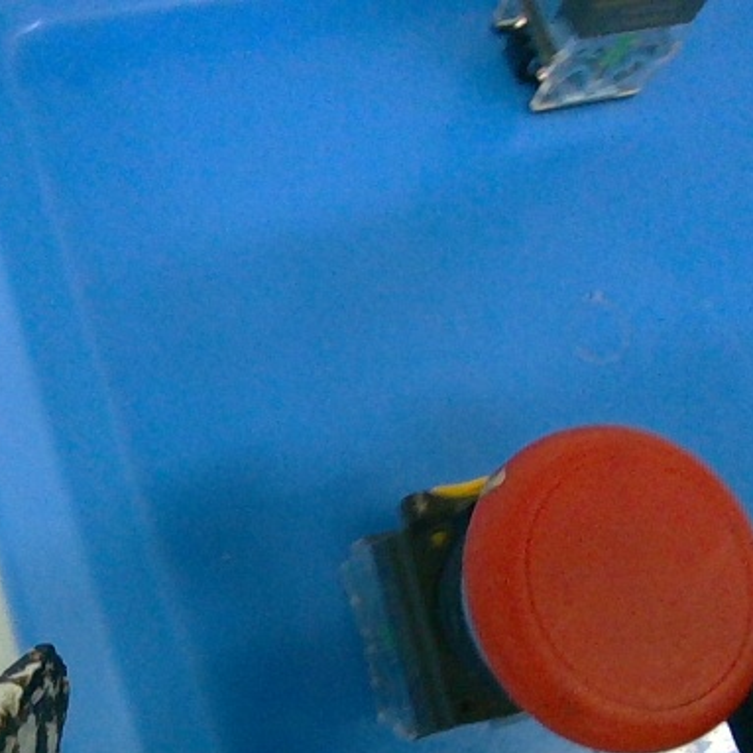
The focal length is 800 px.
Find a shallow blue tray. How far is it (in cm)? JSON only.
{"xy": [268, 270], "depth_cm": 17.6}
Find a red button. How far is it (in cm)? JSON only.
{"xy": [618, 575], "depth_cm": 9.1}
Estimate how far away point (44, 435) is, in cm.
13.1
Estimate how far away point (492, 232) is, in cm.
18.9
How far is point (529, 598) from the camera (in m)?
0.088
